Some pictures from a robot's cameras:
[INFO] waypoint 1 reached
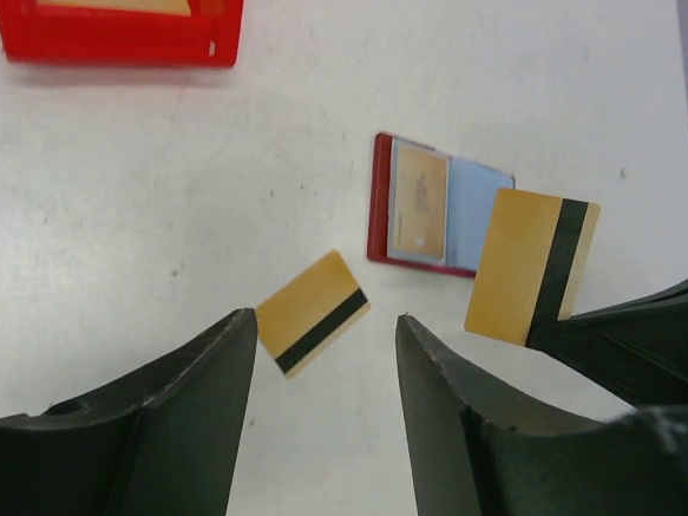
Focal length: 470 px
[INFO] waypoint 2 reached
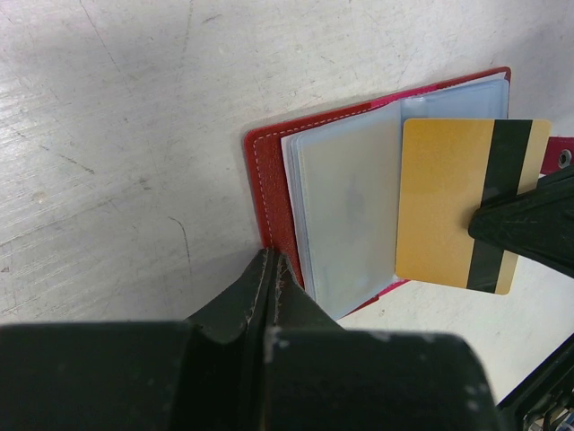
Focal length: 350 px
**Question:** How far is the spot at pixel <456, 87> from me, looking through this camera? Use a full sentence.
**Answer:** In camera coordinates, the spot at pixel <456, 87> has a depth of 17.3 cm.

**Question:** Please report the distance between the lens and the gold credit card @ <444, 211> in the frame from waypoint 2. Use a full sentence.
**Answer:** The gold credit card @ <444, 211> in the frame from waypoint 2 is at a depth of 16.3 cm.

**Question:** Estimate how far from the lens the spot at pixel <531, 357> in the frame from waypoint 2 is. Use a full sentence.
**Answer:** The spot at pixel <531, 357> in the frame from waypoint 2 appears at a camera distance of 33.0 cm.

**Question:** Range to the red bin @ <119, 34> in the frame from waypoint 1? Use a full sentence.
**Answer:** Relative to the camera, the red bin @ <119, 34> in the frame from waypoint 1 sits at a depth of 24.6 cm.

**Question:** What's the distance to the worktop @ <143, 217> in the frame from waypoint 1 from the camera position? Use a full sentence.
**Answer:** The range from the camera to the worktop @ <143, 217> in the frame from waypoint 1 is 27.8 cm.

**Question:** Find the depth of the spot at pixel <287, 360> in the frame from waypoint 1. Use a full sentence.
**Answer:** The spot at pixel <287, 360> in the frame from waypoint 1 lies at roughly 31.4 cm from the camera.

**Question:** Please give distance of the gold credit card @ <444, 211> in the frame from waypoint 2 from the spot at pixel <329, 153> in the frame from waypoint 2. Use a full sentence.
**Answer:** The distance separating the gold credit card @ <444, 211> in the frame from waypoint 2 and the spot at pixel <329, 153> in the frame from waypoint 2 is roughly 6.3 cm.

